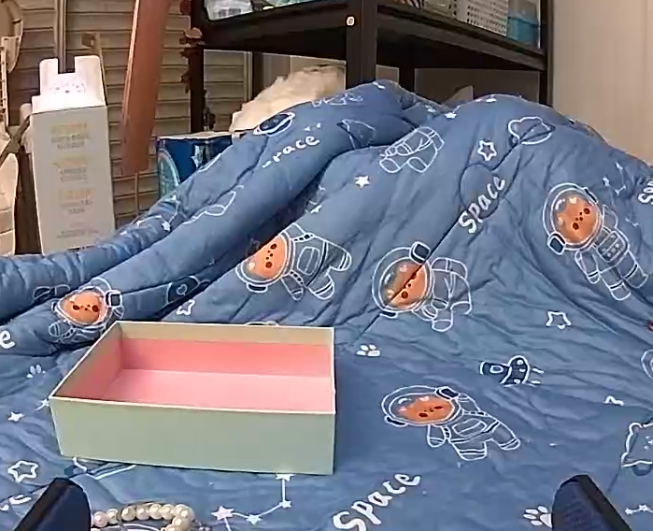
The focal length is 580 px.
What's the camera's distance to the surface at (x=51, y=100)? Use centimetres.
72.6 centimetres
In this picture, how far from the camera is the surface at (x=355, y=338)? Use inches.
22.5 inches
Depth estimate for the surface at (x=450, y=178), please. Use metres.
0.587 metres
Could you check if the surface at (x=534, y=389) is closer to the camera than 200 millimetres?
no
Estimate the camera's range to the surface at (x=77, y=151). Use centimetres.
75.5 centimetres
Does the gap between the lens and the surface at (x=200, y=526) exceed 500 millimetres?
no
